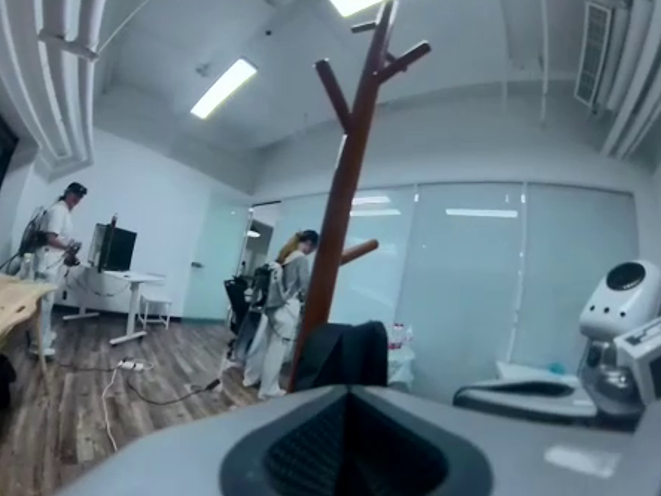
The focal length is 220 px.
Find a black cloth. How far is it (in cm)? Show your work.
Location: (346, 352)
Endpoints: (299, 357), (387, 353)
Size in the image = sqrt((387 - 299)^2 + (357 - 353)^2) = 88 px
True size ≈ 8.4 cm
Depth = focal length * true size / size in the image = 220 * 8.4 / 88 = 21.0 cm
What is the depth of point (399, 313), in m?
2.275
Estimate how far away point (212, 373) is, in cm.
212.9
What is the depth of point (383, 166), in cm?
263.5
